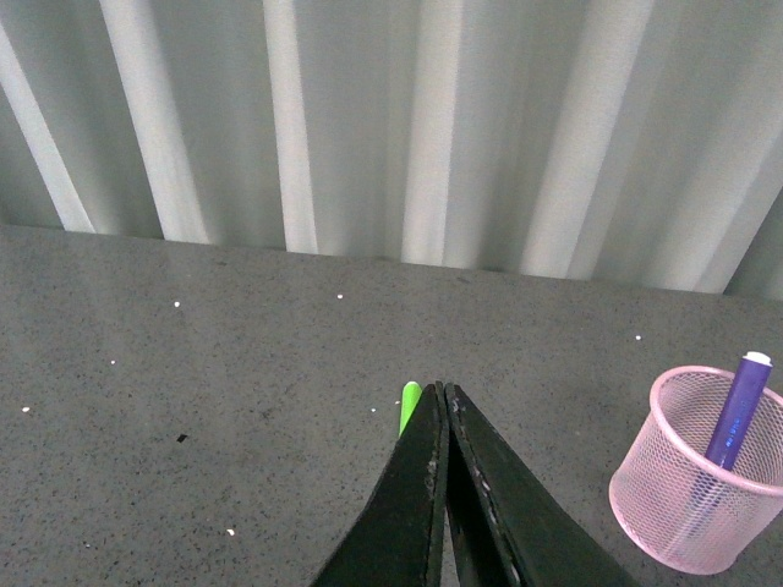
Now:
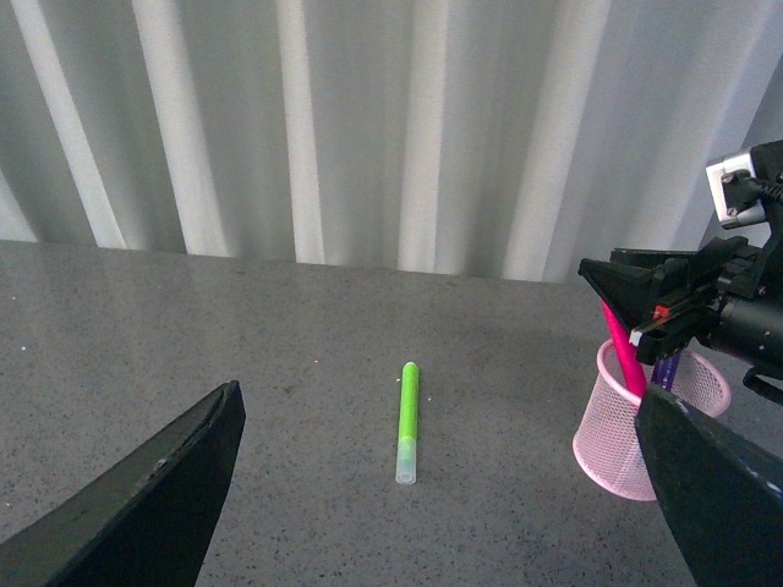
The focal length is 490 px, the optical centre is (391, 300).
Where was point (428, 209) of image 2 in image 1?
[437, 195]
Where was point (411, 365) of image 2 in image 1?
[413, 385]
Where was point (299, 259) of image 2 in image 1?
[289, 248]
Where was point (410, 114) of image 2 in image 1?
[418, 81]
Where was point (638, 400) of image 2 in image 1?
[707, 464]
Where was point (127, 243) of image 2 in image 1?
[96, 227]
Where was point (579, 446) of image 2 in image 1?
[617, 498]
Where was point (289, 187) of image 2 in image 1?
[277, 166]
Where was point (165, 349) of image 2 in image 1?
[126, 358]
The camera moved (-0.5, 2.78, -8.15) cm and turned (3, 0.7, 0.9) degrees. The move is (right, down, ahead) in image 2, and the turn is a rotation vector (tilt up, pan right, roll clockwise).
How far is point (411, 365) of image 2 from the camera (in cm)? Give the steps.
Match in image 1: (413, 385)
Lens distortion: small
Without the rotation = (413, 385) rotated by (-3, -0.7, -0.9) degrees = (409, 411)
Parallax in y = 411 - 365 = 46 px
Pixels from centre = 411 - 300 = 111 px
Depth = (focal length · move down - pixels from centre · move ahead) / parallax = (490 · 2.78 - 111 · (-8.15)) / 46 = (1362.2 - (-904.65)) / 46 = 2266.85 / 46 = 49.3 cm
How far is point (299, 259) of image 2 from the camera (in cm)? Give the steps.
Match in image 1: (289, 248)
Lens distortion: small
Without the rotation = (289, 248) rotated by (-3, -0.7, -0.9) degrees = (283, 275)
Parallax in x = 283 - 299 = -16 px
Pixels from centre = 283 - 391 = -108 px
Depth = (focal length · move right - pixels from centre · move ahead) / parallax = (490 · (-0.5) - (-108) · (-8.15)) / (-16) = (-245 - 880.2) / (-16) = -1125.2 / (-16) = 70.3 cm
